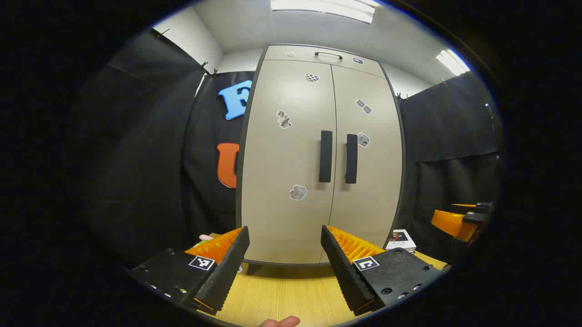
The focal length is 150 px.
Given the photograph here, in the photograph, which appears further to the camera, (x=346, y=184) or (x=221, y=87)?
(x=221, y=87)

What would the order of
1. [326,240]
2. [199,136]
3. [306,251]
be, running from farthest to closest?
[199,136], [306,251], [326,240]

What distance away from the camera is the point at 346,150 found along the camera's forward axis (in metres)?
0.360

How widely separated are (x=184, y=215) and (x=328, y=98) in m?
0.995

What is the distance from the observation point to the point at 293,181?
0.354 meters

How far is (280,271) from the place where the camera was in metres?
0.406

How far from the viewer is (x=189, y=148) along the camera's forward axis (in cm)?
68.1

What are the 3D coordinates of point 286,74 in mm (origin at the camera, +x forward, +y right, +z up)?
(361, -10, 315)

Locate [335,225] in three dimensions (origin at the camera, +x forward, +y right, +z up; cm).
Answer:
(35.6, 12.5, -18.6)

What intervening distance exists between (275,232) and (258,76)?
0.517m

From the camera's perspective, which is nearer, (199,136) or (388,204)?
(388,204)

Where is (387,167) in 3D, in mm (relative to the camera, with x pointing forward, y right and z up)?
(363, 291, -6)

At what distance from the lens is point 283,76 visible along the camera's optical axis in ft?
1.182

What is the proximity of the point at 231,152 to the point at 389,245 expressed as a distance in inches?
37.49

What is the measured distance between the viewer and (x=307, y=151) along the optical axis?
35.6cm

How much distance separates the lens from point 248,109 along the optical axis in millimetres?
354

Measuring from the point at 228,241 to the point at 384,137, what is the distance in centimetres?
46.0

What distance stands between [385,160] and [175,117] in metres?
0.935

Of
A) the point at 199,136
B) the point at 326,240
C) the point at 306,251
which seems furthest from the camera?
the point at 199,136

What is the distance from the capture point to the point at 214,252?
0.081m

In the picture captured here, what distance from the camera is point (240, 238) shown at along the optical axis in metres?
0.116

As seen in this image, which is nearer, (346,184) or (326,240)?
(326,240)

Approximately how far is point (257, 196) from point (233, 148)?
0.497 meters
